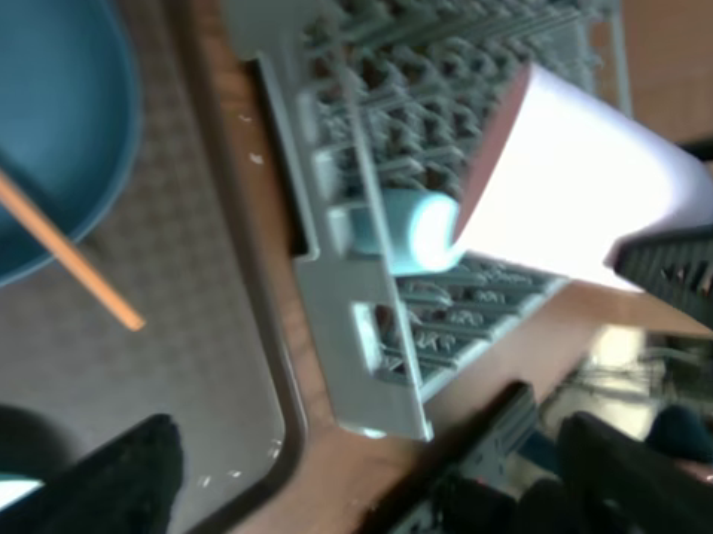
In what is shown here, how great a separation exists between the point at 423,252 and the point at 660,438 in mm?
2002

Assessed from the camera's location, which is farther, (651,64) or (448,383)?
(651,64)

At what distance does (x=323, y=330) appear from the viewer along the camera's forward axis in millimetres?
388

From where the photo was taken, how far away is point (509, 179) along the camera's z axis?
0.165 meters

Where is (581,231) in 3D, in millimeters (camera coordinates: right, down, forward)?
(81, -13, 172)

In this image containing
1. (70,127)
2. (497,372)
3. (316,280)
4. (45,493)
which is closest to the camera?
(45,493)

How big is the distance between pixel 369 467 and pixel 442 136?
0.331 meters

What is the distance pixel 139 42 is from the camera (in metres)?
0.305

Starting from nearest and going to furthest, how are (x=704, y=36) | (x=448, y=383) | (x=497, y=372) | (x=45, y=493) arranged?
1. (x=45, y=493)
2. (x=448, y=383)
3. (x=497, y=372)
4. (x=704, y=36)

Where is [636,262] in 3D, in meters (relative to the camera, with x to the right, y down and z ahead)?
(0.100, -0.002, 0.169)

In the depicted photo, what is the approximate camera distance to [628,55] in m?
0.706

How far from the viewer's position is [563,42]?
0.613 meters

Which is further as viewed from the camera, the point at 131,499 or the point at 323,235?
the point at 323,235

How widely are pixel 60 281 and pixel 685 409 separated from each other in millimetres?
2284

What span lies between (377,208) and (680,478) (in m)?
0.258

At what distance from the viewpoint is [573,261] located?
0.591 feet

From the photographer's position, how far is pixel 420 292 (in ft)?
1.288

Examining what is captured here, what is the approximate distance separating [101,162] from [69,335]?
4.04 inches

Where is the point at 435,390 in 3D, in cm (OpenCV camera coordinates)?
(7.7, 12.0, 46.8)

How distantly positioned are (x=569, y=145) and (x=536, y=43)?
51.7 centimetres

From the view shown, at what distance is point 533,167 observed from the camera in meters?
0.163

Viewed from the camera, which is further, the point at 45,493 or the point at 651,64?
the point at 651,64

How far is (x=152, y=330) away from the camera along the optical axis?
31.3 centimetres
